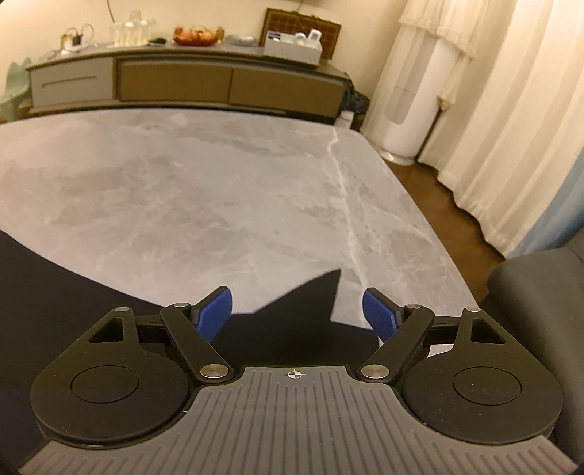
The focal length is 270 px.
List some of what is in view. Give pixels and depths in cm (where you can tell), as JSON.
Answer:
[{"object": "black garment", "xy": [73, 292], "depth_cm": 14.8}, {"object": "dark seat", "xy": [540, 299]}, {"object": "grey marble table", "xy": [219, 182], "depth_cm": 28.3}, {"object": "white tower appliance", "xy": [413, 110], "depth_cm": 148.3}]

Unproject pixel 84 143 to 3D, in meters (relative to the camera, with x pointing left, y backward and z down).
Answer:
(0.299, -0.276, -0.127)

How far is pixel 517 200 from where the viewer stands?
3.618ft

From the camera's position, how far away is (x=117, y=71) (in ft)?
3.089

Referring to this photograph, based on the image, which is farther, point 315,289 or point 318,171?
point 318,171

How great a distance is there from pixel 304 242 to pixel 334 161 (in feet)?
0.595

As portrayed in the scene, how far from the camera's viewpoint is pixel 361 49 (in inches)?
60.58

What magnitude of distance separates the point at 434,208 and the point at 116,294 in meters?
1.550

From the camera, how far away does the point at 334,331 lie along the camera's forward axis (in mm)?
194

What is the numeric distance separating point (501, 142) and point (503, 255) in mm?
641

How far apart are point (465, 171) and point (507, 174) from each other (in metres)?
0.316

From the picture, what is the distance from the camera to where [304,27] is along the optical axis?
132.6 centimetres

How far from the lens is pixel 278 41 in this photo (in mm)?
1094

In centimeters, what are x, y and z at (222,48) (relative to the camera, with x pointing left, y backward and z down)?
(38.4, -110.7, -94.5)

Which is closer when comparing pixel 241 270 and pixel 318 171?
pixel 241 270

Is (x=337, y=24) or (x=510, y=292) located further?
(x=337, y=24)

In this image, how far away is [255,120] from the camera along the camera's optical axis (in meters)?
0.423

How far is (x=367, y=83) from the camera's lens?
1744mm
